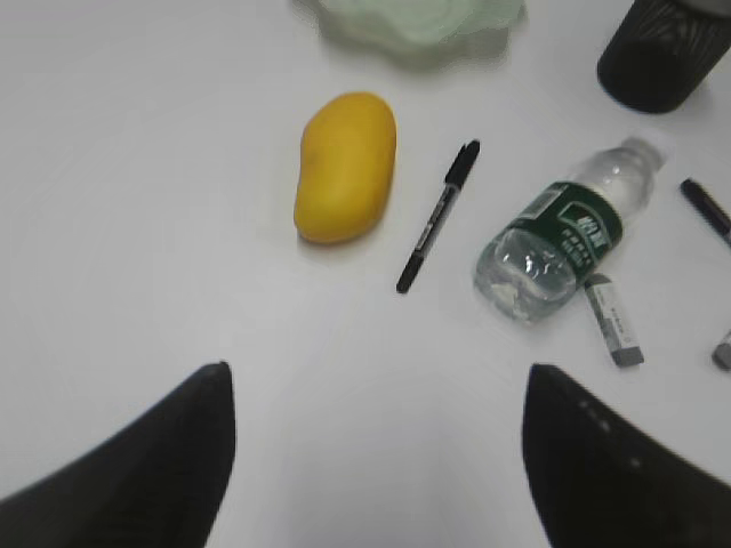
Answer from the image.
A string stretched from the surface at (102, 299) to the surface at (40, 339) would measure 3.9 centimetres.
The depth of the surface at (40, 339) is 33.4 centimetres.
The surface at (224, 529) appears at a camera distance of 29.7 centimetres.
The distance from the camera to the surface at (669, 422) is 34.7 centimetres.
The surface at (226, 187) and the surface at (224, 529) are 21.6 centimetres apart.
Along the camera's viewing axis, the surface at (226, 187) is 39.5 centimetres out.
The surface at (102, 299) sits 34.8 centimetres from the camera.
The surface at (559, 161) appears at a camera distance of 43.4 centimetres.
